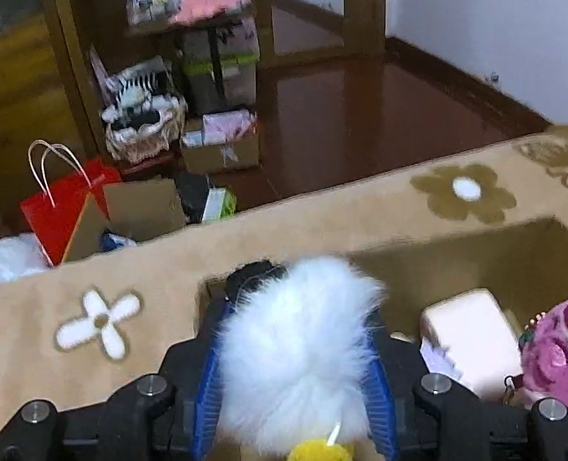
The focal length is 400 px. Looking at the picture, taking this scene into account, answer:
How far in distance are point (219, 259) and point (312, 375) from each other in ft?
0.980

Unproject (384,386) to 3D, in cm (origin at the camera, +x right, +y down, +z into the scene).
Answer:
(2.2, 3.5, 8.1)

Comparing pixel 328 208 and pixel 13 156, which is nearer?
pixel 328 208

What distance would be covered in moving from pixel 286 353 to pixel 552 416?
0.062 m

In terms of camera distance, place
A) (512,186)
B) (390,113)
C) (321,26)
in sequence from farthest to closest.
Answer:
1. (321,26)
2. (390,113)
3. (512,186)

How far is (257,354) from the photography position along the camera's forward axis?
0.295 ft

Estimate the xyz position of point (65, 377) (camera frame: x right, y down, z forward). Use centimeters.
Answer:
(-18.8, 13.0, 28.9)

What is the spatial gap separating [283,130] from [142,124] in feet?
1.830

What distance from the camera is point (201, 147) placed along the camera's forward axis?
1.154 m

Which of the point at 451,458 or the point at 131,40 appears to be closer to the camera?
the point at 451,458

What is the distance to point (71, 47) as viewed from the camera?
943 mm

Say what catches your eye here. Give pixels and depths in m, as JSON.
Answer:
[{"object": "red paper bag", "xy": [67, 207], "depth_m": 0.720}, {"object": "pale cream soft block", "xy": [472, 341], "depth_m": 0.227}, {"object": "open cardboard box", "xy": [549, 252], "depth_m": 0.236}, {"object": "white fluffy toy", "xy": [299, 361], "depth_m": 0.089}]

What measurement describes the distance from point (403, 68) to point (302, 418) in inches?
84.20

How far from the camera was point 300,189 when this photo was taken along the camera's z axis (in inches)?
47.05

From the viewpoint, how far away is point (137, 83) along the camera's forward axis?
3.796ft

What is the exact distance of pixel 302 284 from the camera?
0.100 meters

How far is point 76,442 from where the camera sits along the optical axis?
2.58 inches

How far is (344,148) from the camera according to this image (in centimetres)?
135.7
